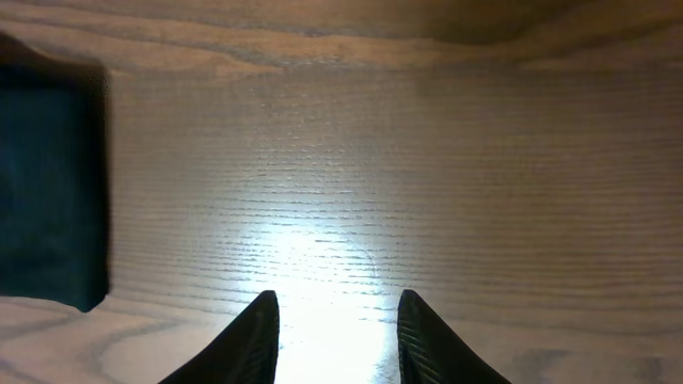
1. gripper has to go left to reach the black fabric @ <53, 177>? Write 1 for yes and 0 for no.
1
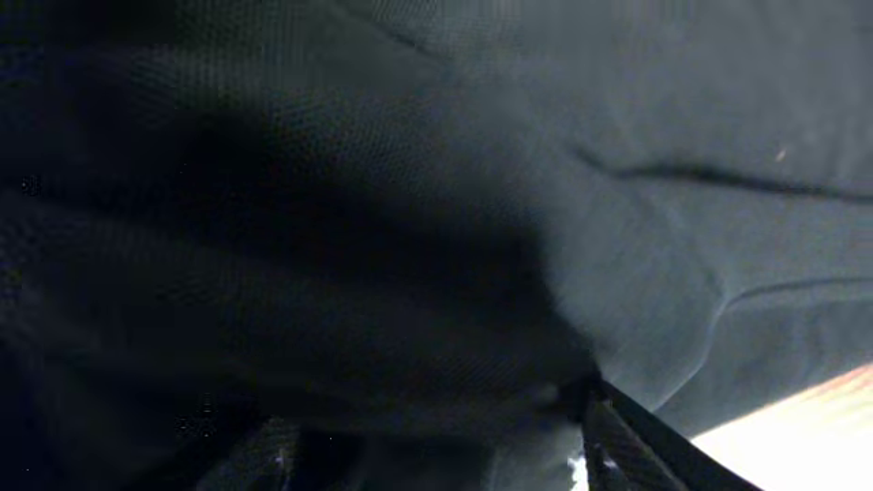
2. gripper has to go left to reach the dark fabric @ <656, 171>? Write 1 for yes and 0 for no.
0
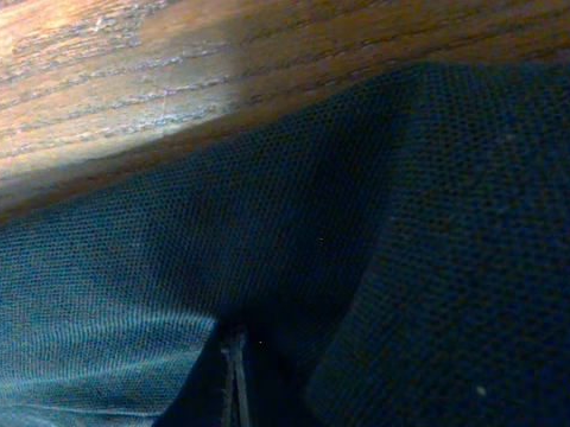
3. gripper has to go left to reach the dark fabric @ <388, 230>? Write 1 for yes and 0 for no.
0
